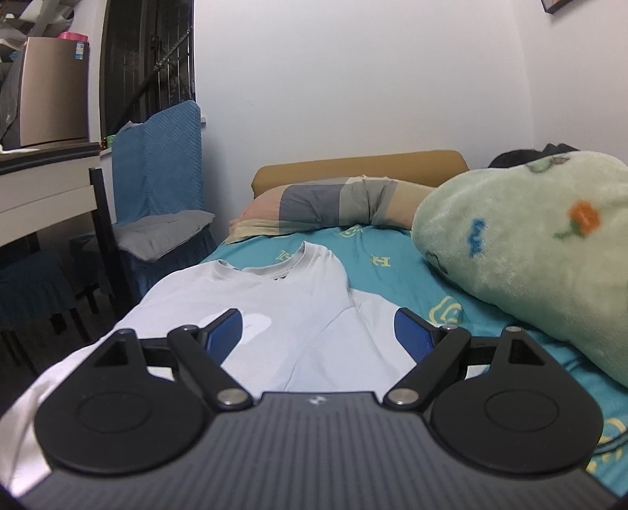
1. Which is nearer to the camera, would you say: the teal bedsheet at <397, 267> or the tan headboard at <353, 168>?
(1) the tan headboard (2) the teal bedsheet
2
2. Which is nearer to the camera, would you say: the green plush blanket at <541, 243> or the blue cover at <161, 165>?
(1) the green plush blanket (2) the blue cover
1
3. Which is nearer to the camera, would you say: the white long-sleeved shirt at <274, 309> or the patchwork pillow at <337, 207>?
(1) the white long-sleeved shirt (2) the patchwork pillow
1
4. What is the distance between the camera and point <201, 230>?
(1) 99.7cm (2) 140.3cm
1
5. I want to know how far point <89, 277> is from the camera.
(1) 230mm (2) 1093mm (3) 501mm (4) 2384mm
2
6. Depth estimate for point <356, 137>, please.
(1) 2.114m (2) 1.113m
2
